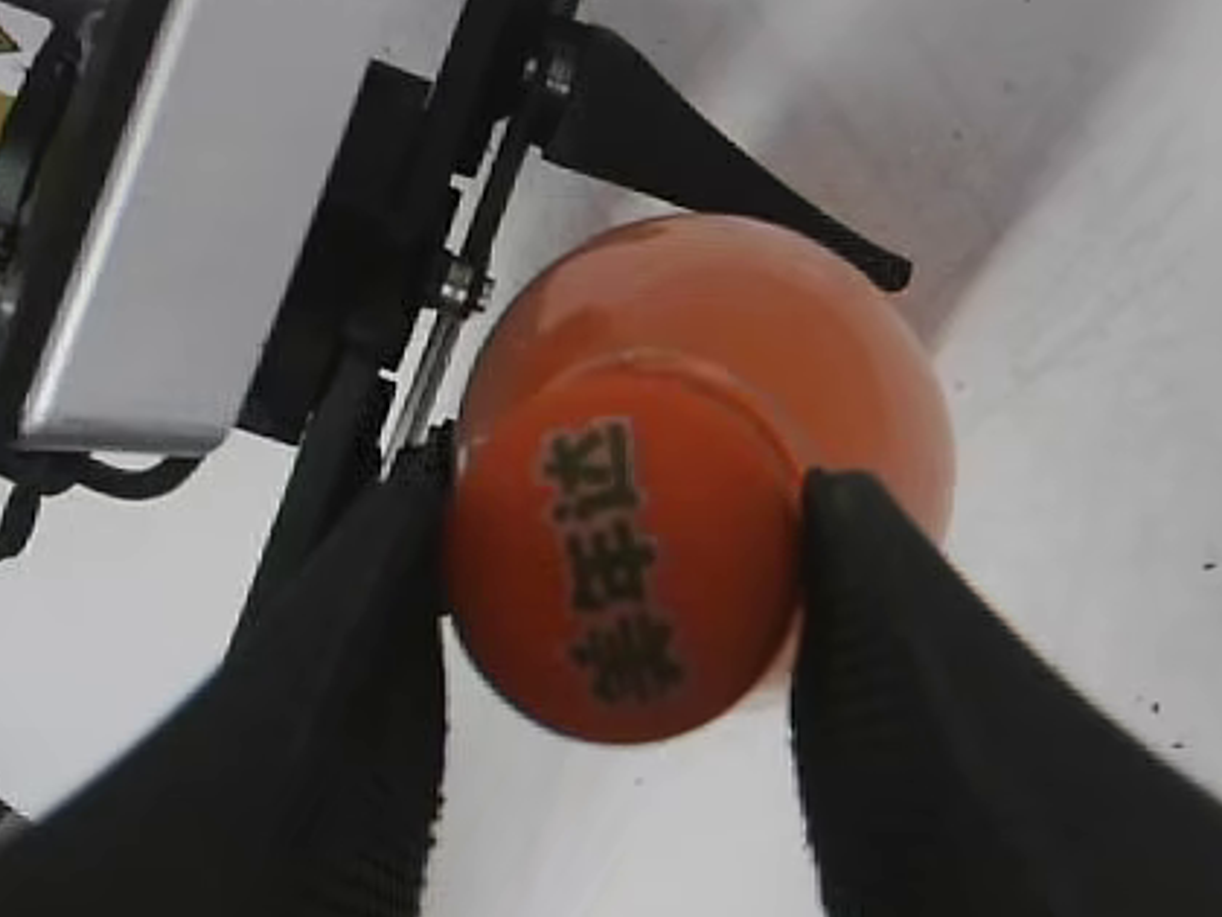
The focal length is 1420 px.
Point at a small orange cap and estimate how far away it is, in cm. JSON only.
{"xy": [624, 505], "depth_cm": 11.1}
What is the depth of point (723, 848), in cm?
35.4
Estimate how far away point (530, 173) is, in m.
0.358
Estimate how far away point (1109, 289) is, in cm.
33.6
